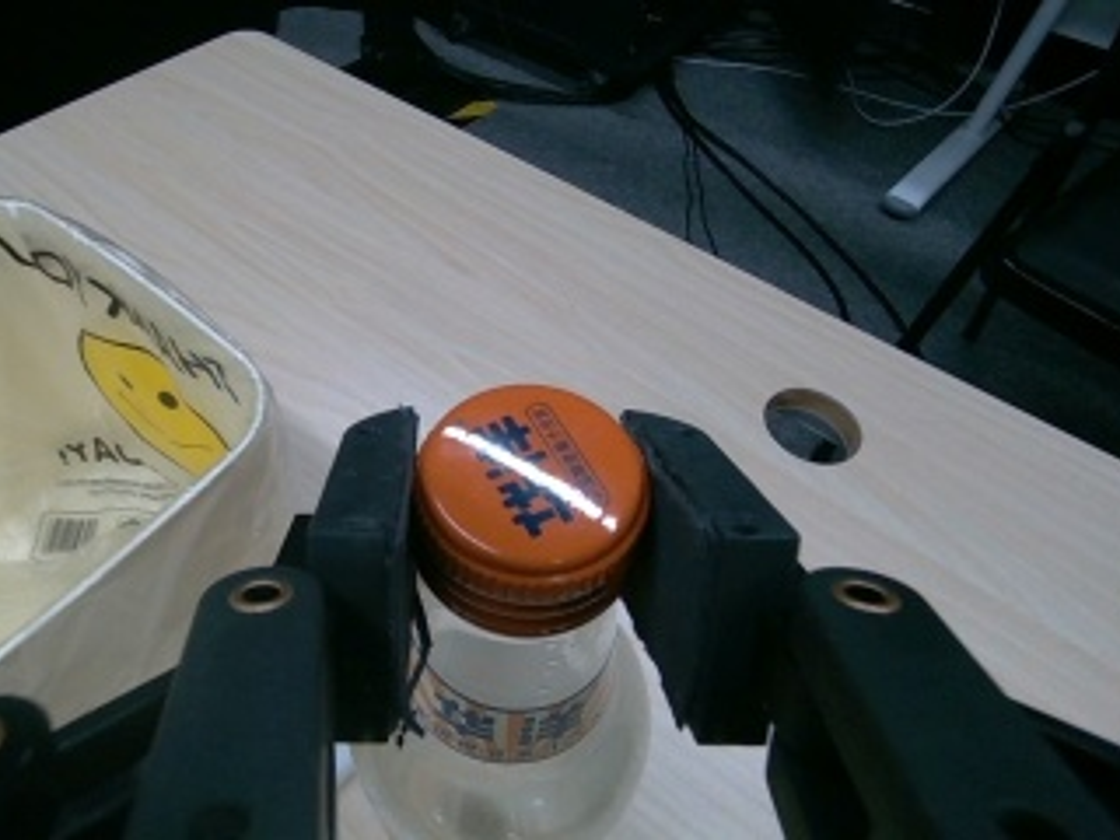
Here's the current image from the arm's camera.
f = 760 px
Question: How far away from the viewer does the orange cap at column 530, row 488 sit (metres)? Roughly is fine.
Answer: approx. 0.09 metres

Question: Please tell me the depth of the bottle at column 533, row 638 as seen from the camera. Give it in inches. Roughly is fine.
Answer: approx. 3 inches

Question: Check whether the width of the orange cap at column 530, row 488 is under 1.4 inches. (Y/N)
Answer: Y

